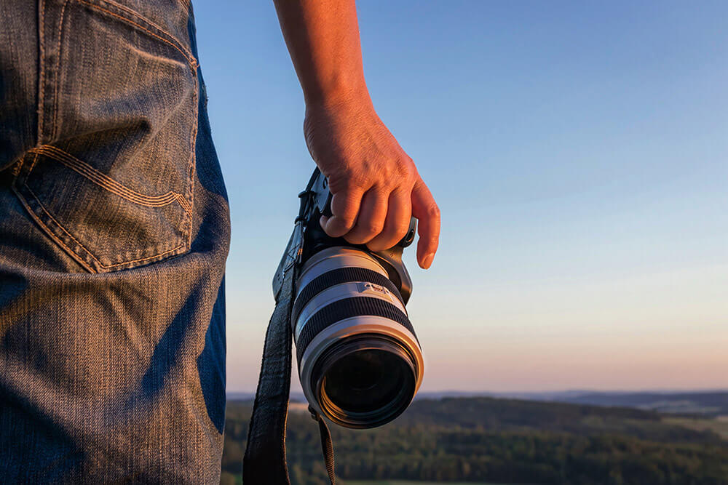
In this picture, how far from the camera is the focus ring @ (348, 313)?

About 533 mm.

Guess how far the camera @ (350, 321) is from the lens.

About 523 mm.

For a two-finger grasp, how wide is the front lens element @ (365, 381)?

About 75 mm.

